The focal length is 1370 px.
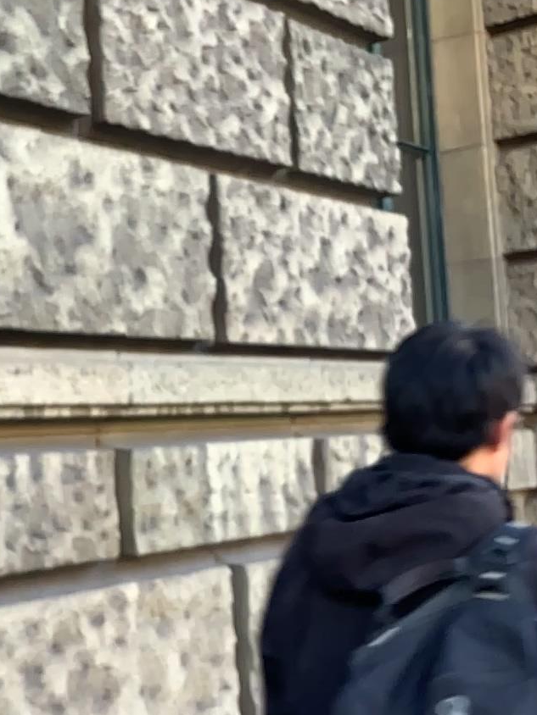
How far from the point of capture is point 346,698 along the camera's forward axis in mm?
1792

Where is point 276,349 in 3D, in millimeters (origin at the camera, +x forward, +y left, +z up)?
(3688, -21, 23)

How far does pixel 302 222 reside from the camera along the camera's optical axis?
3.90 metres

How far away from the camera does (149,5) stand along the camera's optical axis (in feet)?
11.1

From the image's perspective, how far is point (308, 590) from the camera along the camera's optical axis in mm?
1942

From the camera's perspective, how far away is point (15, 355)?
2870 millimetres

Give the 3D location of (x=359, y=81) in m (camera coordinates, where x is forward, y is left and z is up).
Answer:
(4.31, -0.28, 0.86)

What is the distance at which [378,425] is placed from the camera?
202cm

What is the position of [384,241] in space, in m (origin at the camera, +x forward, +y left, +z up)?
(4.33, -0.36, 0.37)

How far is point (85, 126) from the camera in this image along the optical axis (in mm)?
3110

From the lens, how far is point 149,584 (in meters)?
3.18

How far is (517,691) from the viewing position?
172 centimetres
